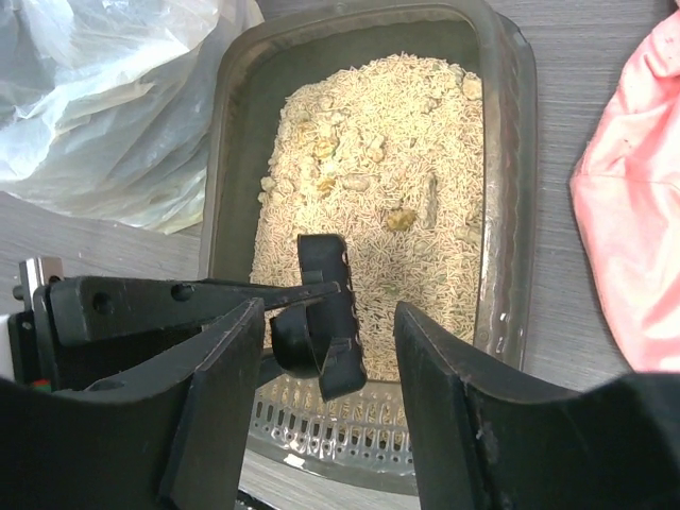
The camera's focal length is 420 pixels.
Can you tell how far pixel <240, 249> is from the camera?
39cm.
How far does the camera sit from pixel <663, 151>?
27cm.
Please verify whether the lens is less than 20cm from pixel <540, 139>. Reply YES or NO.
NO.
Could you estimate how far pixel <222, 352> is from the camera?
9cm.
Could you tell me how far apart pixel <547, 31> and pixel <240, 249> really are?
32cm.
